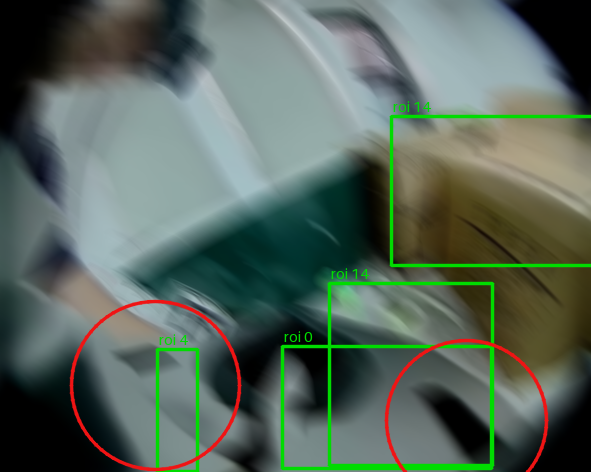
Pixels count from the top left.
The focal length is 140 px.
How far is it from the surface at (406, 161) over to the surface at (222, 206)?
119.6 cm

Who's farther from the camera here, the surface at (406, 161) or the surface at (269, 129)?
the surface at (269, 129)

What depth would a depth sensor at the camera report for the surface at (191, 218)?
108.8 cm

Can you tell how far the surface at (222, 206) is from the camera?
106.4 cm

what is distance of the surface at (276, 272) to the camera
43.9 cm

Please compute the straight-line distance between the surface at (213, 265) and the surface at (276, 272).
19.0 cm

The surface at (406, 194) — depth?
33.2 cm

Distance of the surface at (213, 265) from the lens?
36.4 cm

